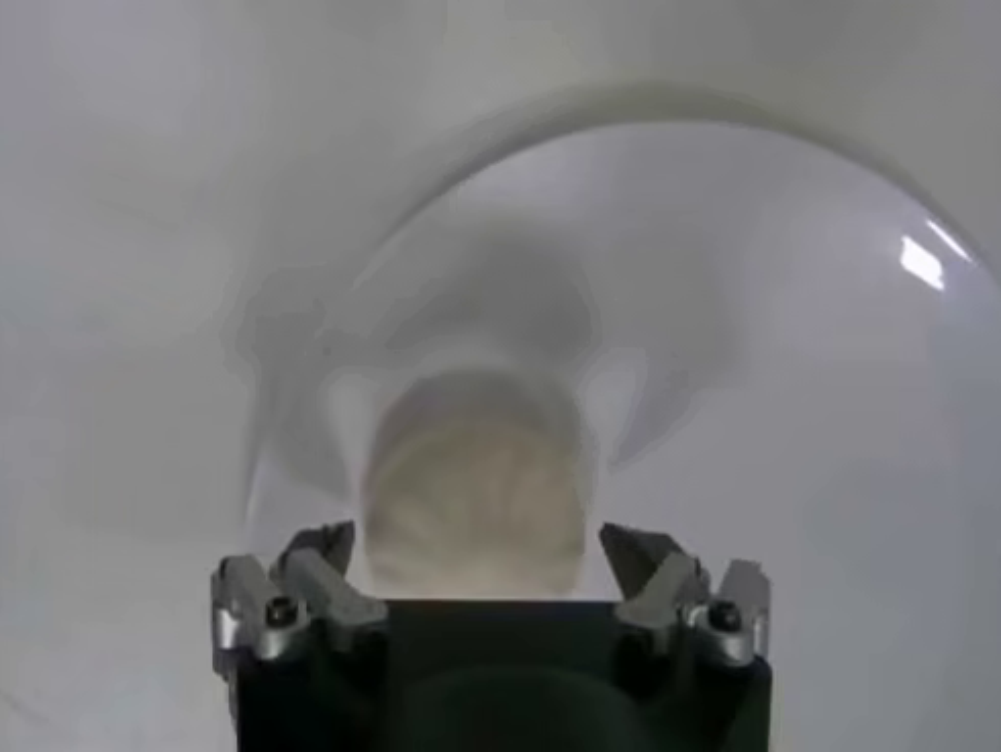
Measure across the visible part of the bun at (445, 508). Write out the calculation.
Real span ≈ 7.8 cm
Edges: (368, 508), (581, 508)
Span in pixels = 581 − 368 = 213 px
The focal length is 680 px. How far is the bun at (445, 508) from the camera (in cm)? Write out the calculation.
Distance from the camera = focal length × real span / span in pixels = 680 × 7.8 / 213 = 24.9 cm
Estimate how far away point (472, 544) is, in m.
0.240
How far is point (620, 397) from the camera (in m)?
0.262
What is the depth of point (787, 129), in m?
0.274
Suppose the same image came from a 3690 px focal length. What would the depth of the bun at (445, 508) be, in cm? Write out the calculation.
Distance from the camera = focal length × real span / span in pixels = 3690 × 7.8 / 213 = 135.1 cm
